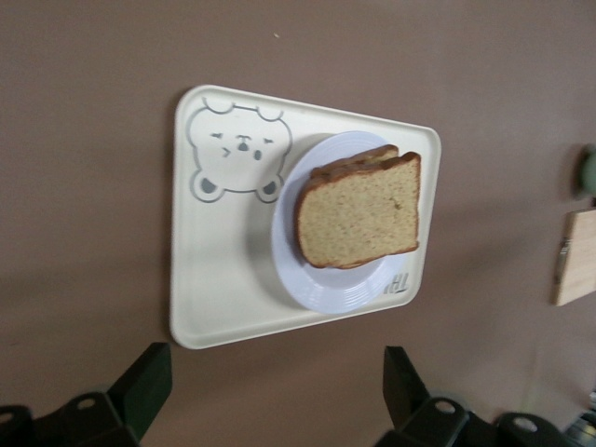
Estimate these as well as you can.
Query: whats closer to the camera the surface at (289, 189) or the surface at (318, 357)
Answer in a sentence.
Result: The surface at (289, 189) sits closer.
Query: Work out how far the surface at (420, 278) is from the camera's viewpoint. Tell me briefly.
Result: About 576mm.
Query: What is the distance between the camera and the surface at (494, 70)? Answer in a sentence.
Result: It's about 579mm away.
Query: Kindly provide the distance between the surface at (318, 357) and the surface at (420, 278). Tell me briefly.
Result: Estimated: 210mm.
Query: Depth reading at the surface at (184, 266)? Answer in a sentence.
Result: I'd say 365mm.
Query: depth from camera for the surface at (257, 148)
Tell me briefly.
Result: Roughly 382mm from the viewpoint.
